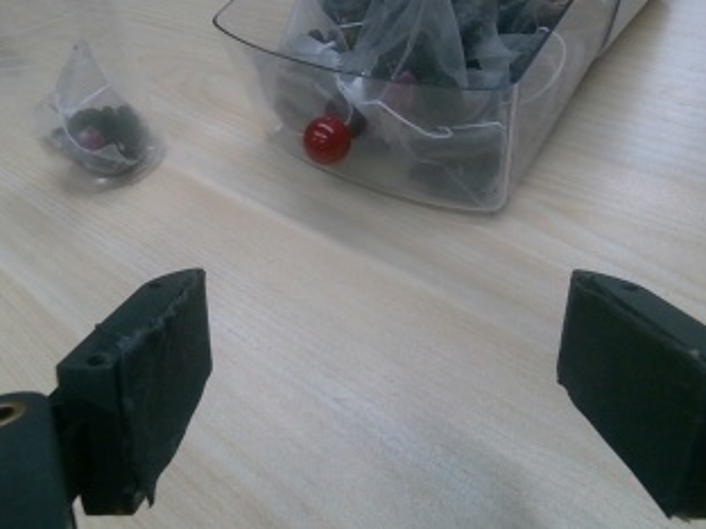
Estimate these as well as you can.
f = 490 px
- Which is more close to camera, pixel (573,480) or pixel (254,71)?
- Pixel (573,480)
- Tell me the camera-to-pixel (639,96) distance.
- 23.6 cm
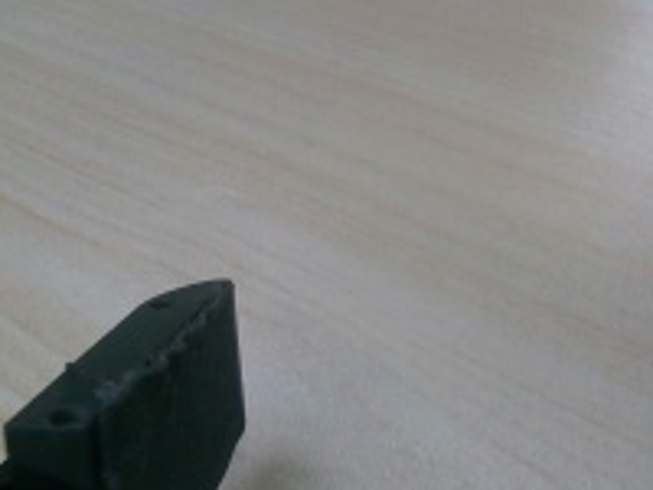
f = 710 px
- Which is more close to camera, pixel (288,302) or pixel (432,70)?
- Pixel (288,302)
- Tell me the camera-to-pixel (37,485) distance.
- 6.6 cm
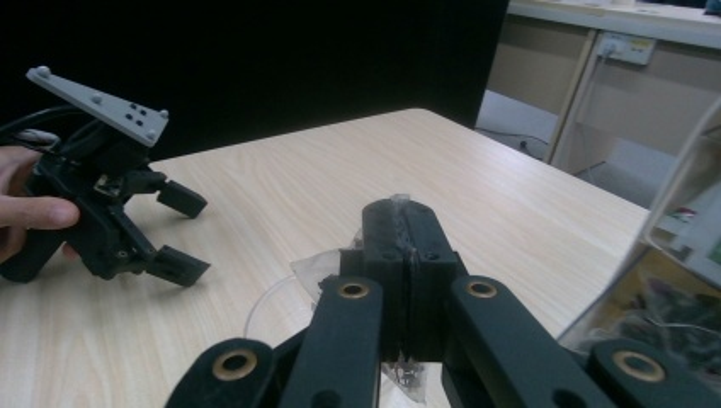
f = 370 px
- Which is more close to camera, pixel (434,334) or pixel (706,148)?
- Pixel (434,334)
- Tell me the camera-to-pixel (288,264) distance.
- 31.5 cm
